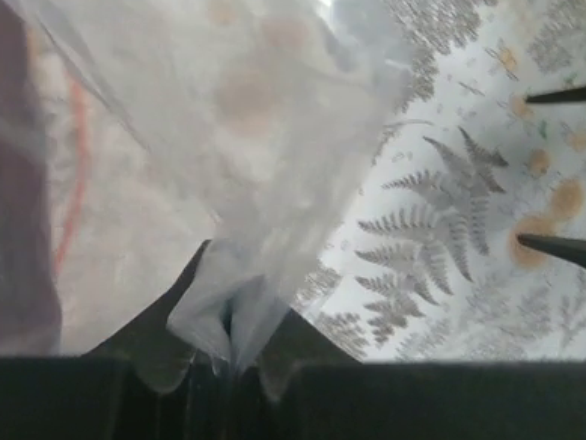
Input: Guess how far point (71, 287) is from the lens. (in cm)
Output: 33.4 cm
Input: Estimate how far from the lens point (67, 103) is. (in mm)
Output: 310 mm
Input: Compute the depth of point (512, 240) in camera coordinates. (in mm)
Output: 443 mm
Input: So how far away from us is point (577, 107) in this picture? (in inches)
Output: 17.4 in
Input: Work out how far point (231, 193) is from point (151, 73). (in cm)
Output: 8.5 cm
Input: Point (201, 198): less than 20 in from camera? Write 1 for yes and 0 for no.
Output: 1
